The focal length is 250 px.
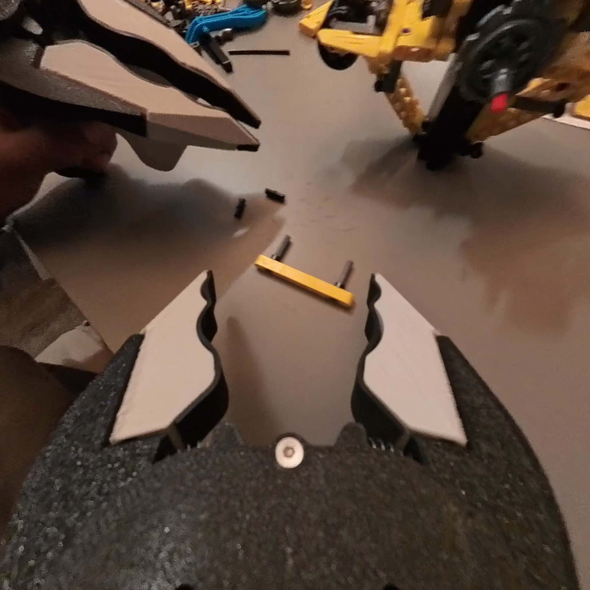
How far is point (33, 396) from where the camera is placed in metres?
0.144

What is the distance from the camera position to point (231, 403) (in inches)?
5.84

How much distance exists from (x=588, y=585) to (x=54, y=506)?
216 millimetres

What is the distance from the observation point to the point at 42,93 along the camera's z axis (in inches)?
4.16

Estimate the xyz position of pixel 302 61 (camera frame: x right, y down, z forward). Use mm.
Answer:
(8, -239, 254)

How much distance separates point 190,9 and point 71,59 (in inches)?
10.85

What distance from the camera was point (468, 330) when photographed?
157 mm

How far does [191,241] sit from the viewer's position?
18.8 centimetres

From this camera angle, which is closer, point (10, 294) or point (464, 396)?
point (464, 396)

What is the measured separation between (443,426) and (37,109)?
197 millimetres

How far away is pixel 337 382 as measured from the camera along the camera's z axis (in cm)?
15.0

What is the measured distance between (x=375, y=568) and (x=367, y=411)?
3.7 cm

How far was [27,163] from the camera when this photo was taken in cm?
14.4

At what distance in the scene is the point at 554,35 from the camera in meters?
0.104

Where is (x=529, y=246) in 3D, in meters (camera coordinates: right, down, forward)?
(0.165, -0.034, 0.174)

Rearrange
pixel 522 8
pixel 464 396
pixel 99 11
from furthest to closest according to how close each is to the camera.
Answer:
pixel 99 11 → pixel 522 8 → pixel 464 396

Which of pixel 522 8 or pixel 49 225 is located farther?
pixel 49 225
